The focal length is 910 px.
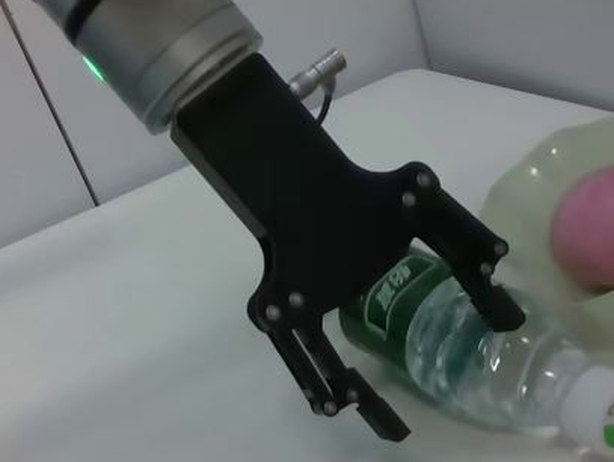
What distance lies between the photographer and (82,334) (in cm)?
61.3

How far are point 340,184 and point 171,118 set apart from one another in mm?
65

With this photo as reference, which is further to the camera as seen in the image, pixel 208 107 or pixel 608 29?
pixel 608 29

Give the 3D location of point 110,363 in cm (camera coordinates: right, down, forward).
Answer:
(-12.2, 8.2, 56.4)

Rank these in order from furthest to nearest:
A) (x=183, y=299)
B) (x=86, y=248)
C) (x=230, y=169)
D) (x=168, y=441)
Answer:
(x=86, y=248) > (x=183, y=299) > (x=168, y=441) > (x=230, y=169)

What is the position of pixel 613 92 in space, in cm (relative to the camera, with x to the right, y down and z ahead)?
(21.9, -9.8, 66.4)

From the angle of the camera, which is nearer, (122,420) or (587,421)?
(587,421)

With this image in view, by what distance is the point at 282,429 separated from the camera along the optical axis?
44.9cm

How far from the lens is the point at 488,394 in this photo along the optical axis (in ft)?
1.279

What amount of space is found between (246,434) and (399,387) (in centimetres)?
8.0

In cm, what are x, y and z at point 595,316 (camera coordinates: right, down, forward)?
(12.0, 3.6, 37.9)

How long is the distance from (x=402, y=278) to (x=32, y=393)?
26.4 cm

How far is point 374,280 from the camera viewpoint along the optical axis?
1.101 feet

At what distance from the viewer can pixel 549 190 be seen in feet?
1.625

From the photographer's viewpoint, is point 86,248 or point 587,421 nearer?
point 587,421

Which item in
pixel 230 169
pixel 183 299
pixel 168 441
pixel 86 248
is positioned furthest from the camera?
pixel 86 248

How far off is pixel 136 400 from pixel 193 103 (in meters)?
0.242

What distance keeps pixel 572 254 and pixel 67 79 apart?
0.517m

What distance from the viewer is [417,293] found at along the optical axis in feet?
1.365

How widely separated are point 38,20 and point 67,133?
99 mm

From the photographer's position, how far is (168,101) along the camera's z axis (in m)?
0.326

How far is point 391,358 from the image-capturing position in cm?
43.6

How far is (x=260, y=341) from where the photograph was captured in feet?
1.743
